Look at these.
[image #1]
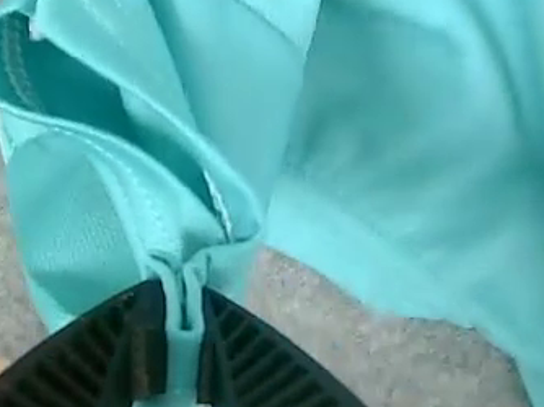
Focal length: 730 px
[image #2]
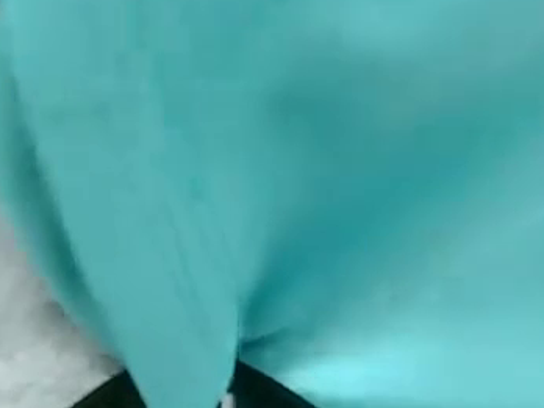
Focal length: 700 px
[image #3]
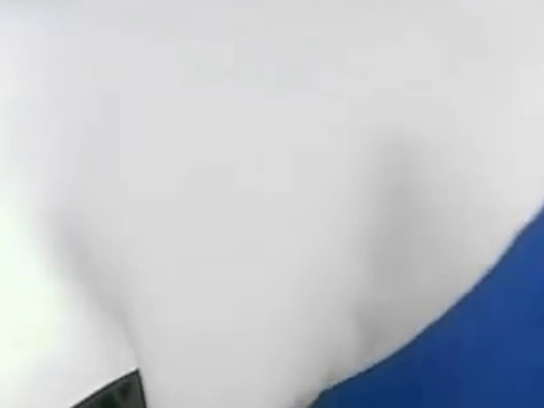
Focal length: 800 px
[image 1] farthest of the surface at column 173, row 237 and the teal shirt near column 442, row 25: the teal shirt near column 442, row 25
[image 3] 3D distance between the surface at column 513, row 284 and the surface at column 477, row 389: 2.5 centimetres
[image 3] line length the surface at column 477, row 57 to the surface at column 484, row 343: 6.3 centimetres
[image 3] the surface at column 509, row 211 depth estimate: 16.3 centimetres
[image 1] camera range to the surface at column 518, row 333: 25.4 centimetres
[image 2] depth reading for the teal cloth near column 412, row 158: 10.5 centimetres
